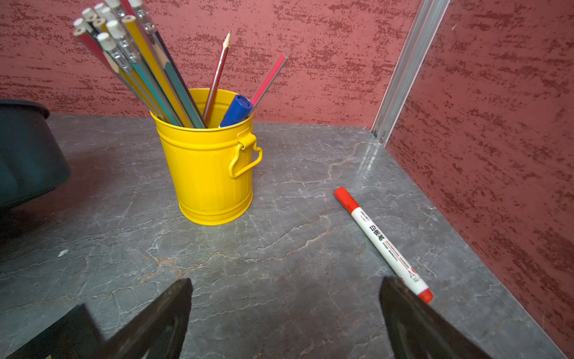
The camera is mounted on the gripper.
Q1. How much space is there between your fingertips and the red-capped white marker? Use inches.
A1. It's 6.6 inches.

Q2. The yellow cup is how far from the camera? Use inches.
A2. Somewhere near 7.0 inches.

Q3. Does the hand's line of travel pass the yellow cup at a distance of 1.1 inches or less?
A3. no

